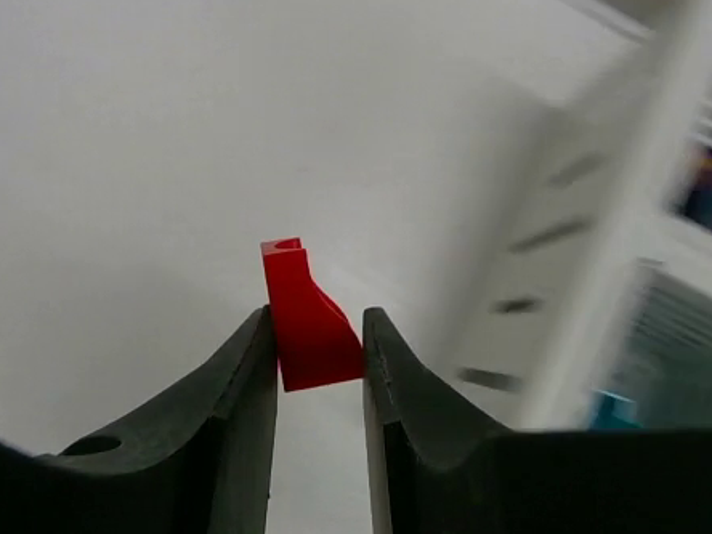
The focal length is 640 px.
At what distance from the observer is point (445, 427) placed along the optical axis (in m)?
0.08

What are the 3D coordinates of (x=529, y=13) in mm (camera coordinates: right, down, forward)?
(97, -142, 349)

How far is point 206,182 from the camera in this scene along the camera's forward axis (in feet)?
1.05

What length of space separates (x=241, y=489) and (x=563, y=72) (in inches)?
12.46

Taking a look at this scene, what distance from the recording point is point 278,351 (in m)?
0.14

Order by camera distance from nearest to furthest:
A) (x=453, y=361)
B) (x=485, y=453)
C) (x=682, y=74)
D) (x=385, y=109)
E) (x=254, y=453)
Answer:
(x=485, y=453)
(x=254, y=453)
(x=682, y=74)
(x=453, y=361)
(x=385, y=109)

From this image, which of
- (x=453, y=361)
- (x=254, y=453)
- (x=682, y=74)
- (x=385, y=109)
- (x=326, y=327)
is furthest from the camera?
(x=385, y=109)

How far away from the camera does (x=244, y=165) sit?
1.058 ft

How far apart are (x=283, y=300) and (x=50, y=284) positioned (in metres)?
0.21

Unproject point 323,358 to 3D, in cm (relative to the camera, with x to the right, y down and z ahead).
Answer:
(-0.7, 2.0, 14.0)

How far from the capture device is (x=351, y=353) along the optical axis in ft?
0.46

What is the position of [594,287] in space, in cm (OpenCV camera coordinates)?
(7.4, 0.6, 19.9)

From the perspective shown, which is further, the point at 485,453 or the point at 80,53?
the point at 80,53

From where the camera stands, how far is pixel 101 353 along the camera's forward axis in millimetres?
305

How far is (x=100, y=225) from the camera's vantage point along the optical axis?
312 mm

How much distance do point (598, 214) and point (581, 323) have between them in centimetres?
4.0

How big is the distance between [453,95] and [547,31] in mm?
68

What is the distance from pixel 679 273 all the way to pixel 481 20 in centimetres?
20.3

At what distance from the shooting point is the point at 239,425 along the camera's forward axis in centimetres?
9.4

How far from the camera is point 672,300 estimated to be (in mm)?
219

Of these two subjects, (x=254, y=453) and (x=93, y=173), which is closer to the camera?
(x=254, y=453)

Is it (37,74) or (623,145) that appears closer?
(623,145)

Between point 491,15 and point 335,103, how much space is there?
0.10 m
